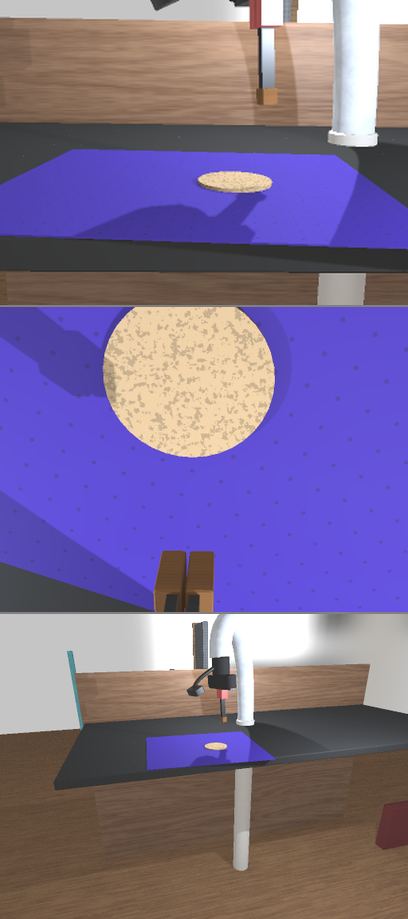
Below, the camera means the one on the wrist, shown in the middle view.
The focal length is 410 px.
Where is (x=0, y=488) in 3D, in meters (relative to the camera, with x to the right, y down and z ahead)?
(-0.120, 0.017, 0.248)

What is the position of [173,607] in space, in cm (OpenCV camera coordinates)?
(-0.9, 4.3, 12.3)

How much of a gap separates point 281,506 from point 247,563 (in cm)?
4.8

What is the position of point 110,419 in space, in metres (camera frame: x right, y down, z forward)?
(-0.050, -0.021, 0.221)

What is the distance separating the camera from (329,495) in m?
0.233

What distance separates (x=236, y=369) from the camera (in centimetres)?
19.8

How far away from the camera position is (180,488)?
0.239 metres

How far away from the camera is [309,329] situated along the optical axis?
0.623ft

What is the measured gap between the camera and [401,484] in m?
0.227

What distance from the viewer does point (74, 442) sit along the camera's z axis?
22.9cm

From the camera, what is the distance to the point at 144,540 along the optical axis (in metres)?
0.259

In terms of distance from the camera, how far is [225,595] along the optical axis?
0.277 metres

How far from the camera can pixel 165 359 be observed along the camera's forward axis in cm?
19.8
